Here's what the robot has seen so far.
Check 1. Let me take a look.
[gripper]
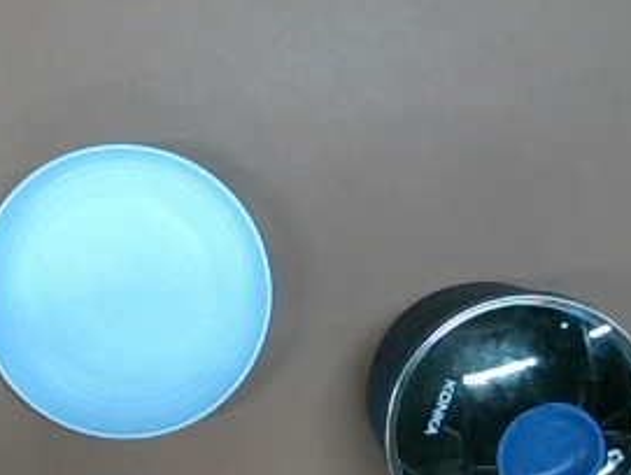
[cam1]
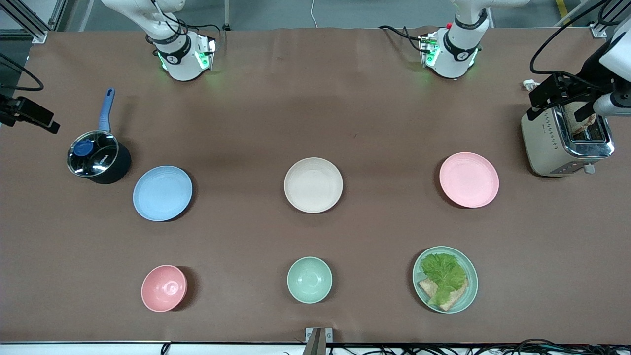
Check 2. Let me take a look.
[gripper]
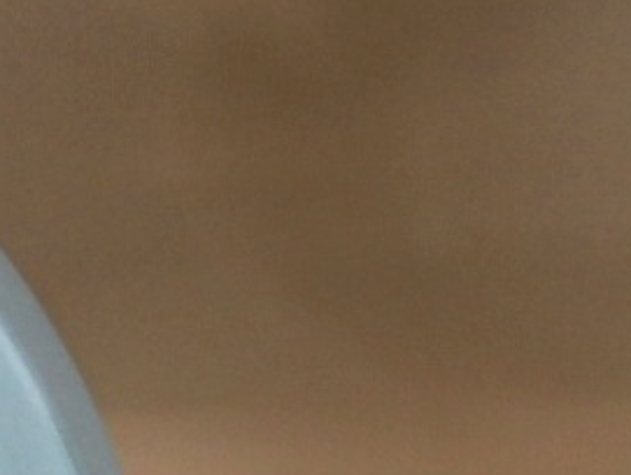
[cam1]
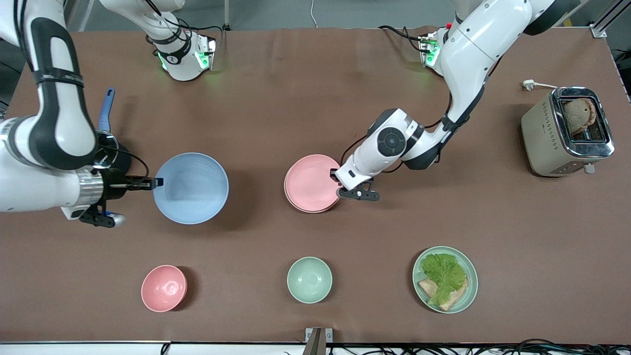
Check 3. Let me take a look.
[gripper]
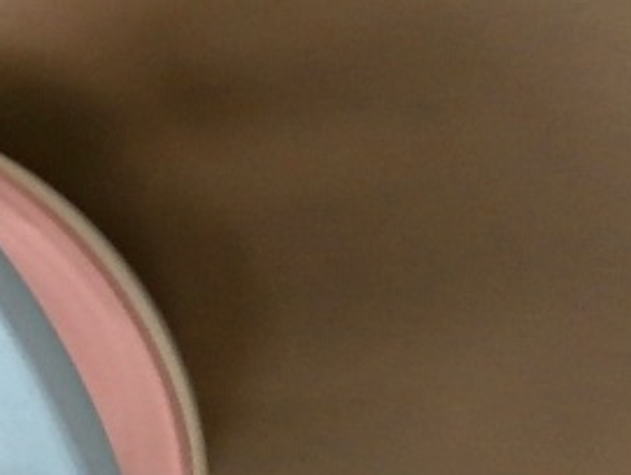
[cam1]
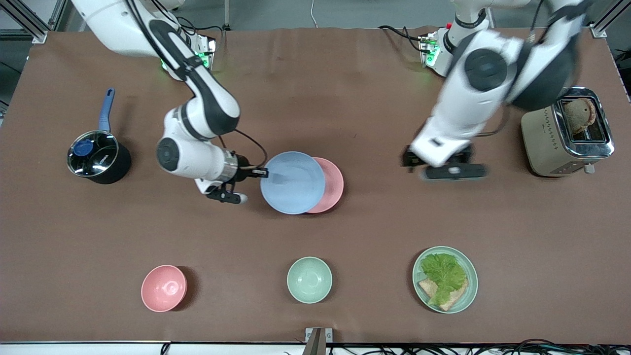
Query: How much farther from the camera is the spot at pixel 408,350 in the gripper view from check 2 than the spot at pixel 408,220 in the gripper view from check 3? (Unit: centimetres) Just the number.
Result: 15.3
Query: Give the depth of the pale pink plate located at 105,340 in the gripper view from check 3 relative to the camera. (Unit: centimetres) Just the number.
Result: 22.2
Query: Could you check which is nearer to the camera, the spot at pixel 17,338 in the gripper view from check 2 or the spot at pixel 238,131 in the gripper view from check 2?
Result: spot at pixel 17,338 in the gripper view from check 2
